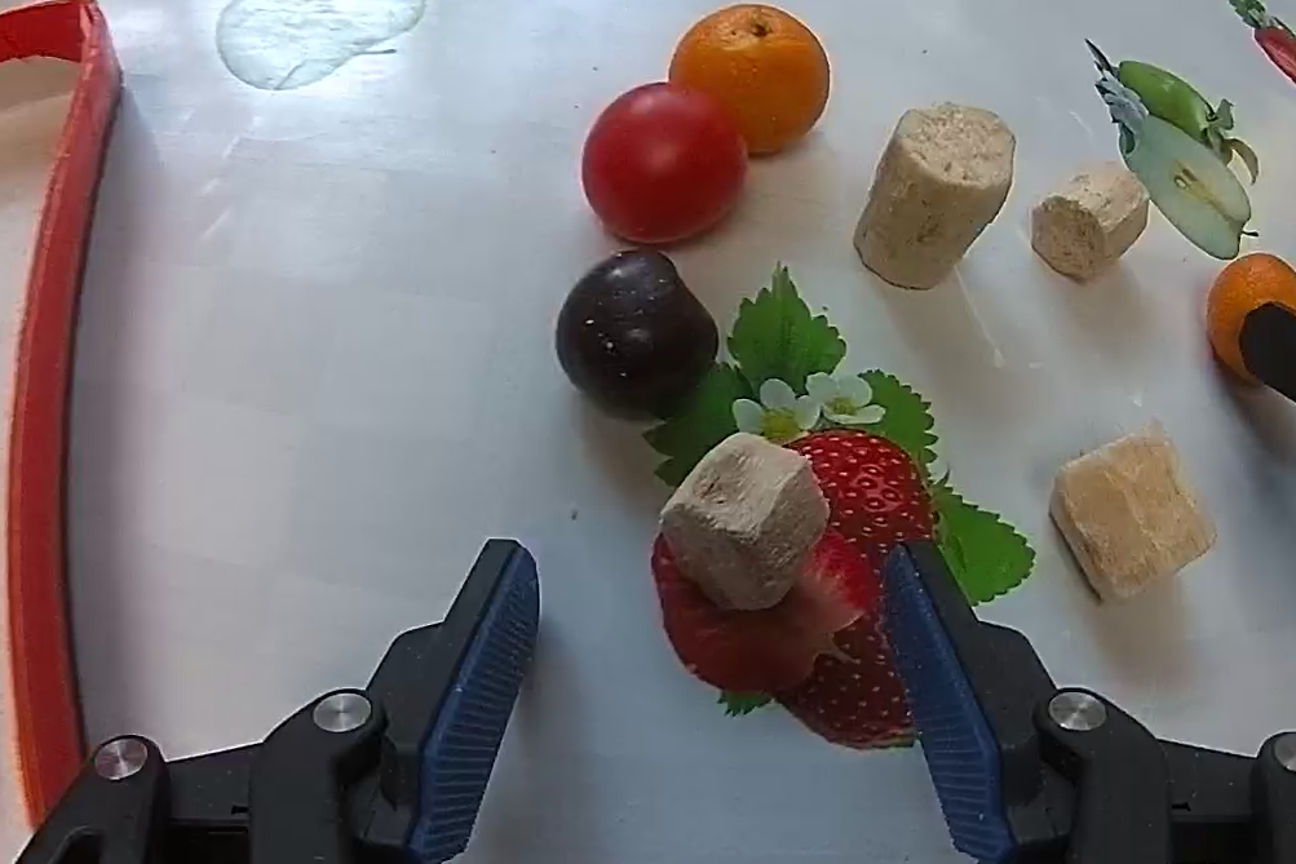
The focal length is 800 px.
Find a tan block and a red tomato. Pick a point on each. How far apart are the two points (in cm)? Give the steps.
Tan block: pixel (1132, 521), depth ≈ 13.1 cm
Red tomato: pixel (666, 159), depth ≈ 14.7 cm
Gap across the image ≈ 11.0 cm
Depth gap = 14.7 - 13.1 = 1.6 cm
Distance = √(gap across the image² + depth gap²) = √(11.0² + 1.6²) = 11.1 cm
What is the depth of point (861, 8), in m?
0.222
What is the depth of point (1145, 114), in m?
0.232
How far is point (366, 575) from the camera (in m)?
0.122
